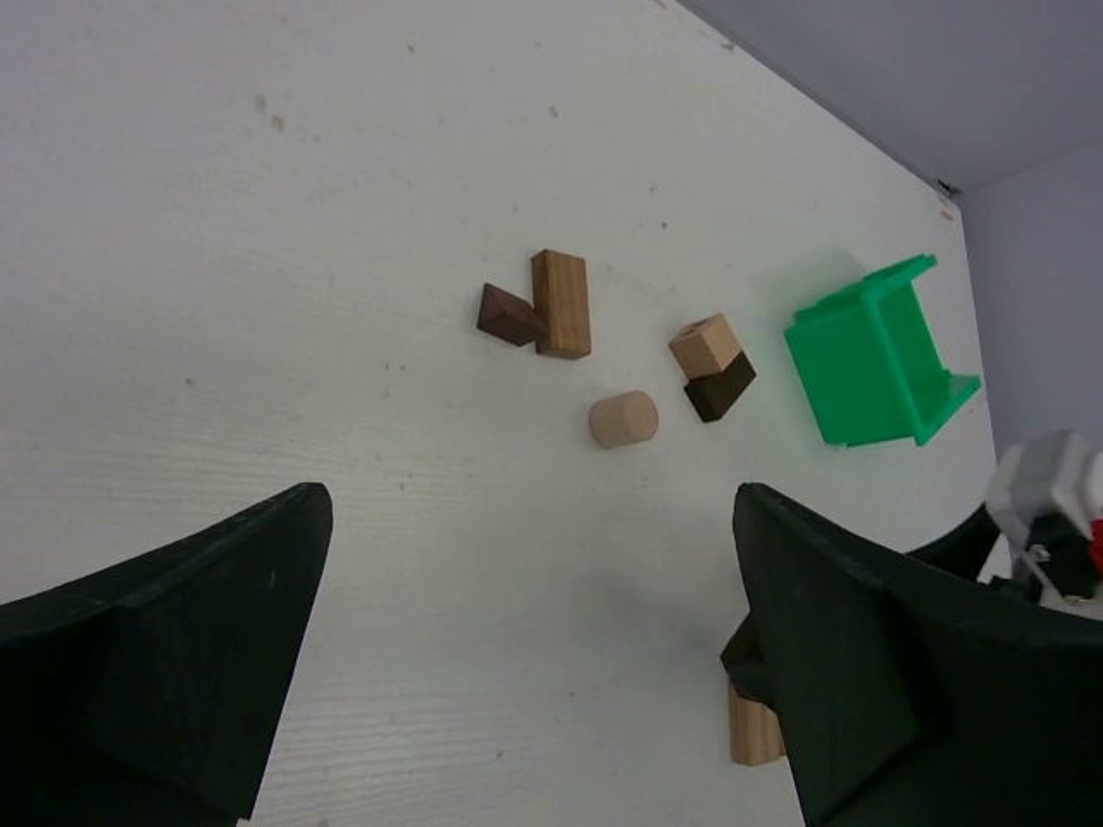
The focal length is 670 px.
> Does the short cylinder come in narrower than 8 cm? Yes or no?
yes
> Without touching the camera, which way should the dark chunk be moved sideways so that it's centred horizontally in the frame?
left
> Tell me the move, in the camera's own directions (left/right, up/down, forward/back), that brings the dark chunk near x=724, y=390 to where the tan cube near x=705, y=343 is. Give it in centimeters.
1.7 left, 2.9 up, 2.2 back
